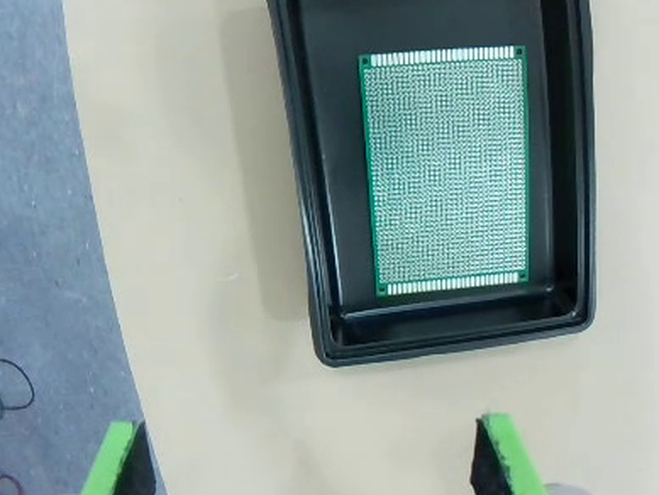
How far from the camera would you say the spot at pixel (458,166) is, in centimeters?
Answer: 28.9 centimeters
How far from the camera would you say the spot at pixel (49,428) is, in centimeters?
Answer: 137.7 centimeters
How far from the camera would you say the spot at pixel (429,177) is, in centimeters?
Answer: 29.1 centimeters
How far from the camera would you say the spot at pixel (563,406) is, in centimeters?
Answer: 33.7 centimeters
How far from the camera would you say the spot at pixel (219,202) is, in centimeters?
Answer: 29.6 centimeters
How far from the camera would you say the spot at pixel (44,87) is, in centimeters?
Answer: 111.1 centimeters
